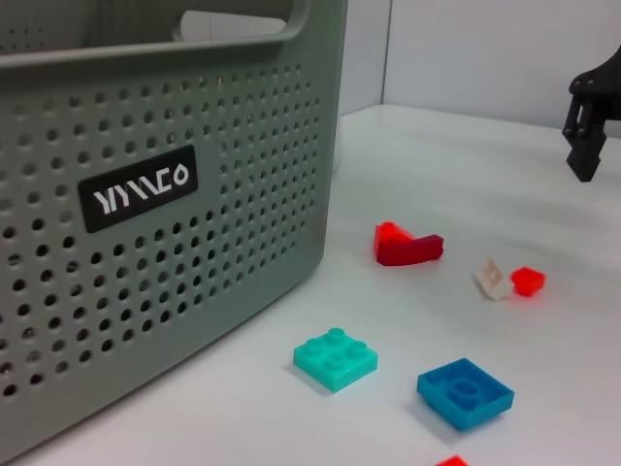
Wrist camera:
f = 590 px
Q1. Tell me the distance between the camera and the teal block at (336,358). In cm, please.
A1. ~29.6 centimeters

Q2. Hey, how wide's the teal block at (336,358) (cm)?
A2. ~3.2 centimeters

